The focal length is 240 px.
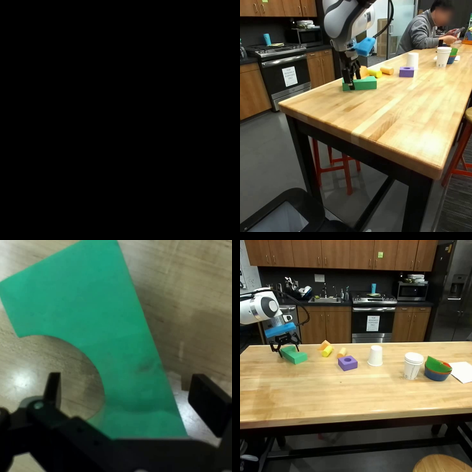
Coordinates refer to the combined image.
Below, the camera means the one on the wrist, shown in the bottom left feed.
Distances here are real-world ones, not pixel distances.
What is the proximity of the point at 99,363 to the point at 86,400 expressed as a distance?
0.056 metres

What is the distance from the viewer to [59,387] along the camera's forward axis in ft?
0.458

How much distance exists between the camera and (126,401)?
14.5 cm

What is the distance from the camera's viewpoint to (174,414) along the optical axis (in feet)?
0.473

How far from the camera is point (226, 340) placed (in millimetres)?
172

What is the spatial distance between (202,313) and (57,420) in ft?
0.402

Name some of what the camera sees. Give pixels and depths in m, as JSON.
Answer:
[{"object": "green block", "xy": [81, 304], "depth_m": 0.137}]

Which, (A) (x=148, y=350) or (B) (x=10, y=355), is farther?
(B) (x=10, y=355)

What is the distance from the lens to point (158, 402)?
0.143 metres

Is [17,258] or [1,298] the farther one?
[17,258]

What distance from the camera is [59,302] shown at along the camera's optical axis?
0.453ft

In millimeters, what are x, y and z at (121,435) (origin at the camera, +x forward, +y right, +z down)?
(148, 3, 49)

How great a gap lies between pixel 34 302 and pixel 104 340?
49 mm

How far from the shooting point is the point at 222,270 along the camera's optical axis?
0.163 meters

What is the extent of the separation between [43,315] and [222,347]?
4.78 inches

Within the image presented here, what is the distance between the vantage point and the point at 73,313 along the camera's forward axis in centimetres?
13.9

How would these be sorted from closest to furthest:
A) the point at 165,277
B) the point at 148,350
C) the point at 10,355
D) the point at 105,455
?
the point at 105,455
the point at 148,350
the point at 165,277
the point at 10,355

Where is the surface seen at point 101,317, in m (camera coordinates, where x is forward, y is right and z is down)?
(0.138, -0.008, -0.023)
